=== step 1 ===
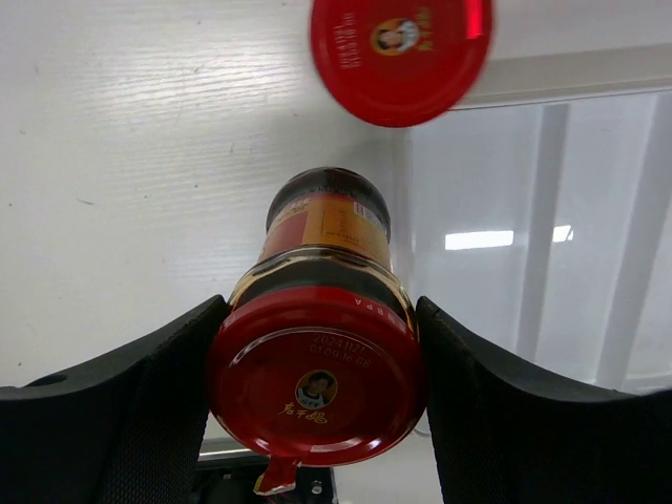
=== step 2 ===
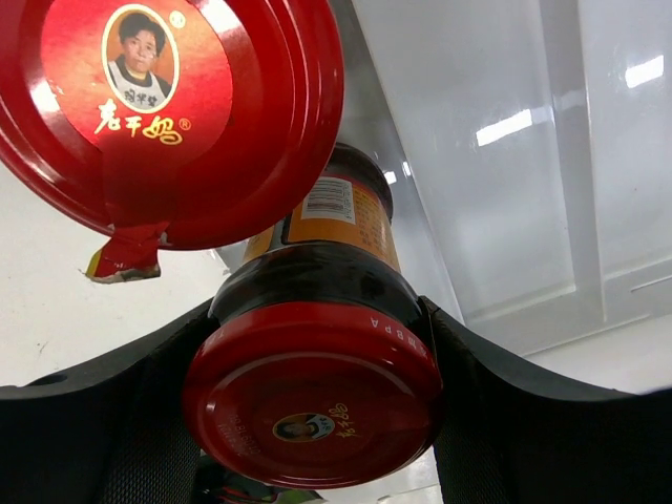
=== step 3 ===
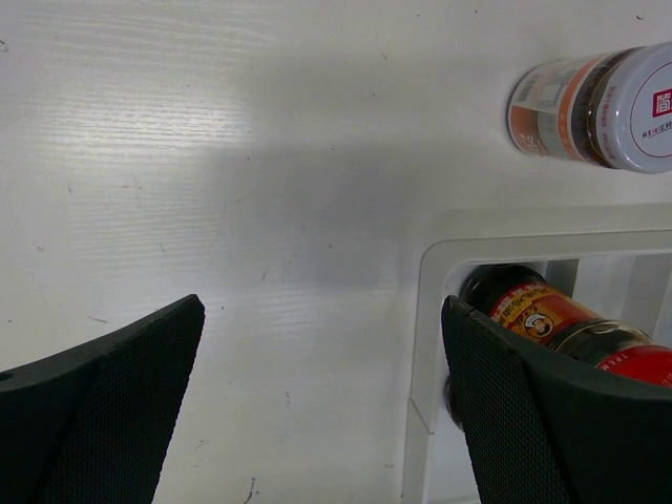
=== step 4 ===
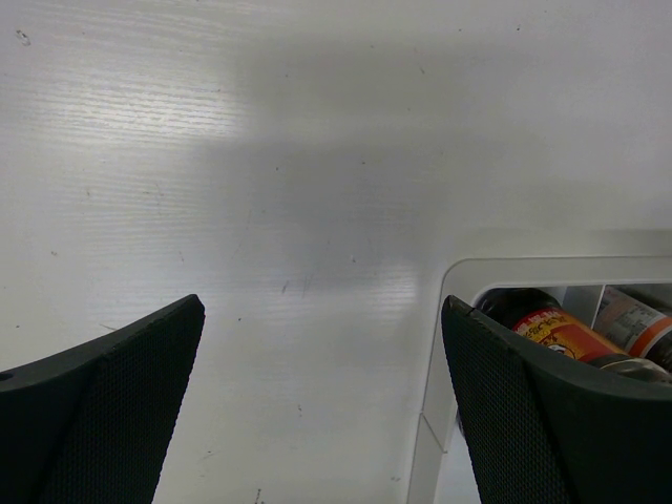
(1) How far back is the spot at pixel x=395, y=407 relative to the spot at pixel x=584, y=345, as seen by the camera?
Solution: 100 millimetres
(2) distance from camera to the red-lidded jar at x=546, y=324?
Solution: 257 millimetres
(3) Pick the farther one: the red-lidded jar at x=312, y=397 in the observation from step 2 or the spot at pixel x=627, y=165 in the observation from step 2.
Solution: the spot at pixel x=627, y=165 in the observation from step 2
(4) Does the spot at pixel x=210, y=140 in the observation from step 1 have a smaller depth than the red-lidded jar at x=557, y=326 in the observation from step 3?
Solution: nope
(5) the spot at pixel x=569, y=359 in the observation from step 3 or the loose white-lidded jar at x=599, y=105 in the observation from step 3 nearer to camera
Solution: the spot at pixel x=569, y=359 in the observation from step 3
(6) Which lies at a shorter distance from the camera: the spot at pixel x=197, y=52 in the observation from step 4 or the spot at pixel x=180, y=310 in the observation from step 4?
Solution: the spot at pixel x=180, y=310 in the observation from step 4
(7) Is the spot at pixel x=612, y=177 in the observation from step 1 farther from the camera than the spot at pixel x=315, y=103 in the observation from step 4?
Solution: yep
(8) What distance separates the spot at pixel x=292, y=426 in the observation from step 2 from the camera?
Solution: 98 millimetres
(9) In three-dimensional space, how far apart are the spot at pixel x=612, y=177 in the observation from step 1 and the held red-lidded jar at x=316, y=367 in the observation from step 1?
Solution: 296 millimetres
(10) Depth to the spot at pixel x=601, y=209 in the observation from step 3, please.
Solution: 316 millimetres
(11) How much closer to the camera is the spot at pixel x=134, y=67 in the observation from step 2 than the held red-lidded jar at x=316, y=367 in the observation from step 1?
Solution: 48 millimetres
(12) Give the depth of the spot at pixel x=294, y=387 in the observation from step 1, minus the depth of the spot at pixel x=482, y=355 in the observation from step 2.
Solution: 27 millimetres
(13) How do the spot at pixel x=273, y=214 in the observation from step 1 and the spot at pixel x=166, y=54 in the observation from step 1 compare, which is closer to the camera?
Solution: the spot at pixel x=273, y=214 in the observation from step 1
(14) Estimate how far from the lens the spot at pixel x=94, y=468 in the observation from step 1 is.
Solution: 70 millimetres
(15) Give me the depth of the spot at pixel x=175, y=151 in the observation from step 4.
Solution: 236 millimetres
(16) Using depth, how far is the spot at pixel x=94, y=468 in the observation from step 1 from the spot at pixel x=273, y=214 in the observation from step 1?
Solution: 144 millimetres
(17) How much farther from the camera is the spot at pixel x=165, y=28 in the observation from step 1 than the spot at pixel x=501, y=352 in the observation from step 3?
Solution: 162 millimetres
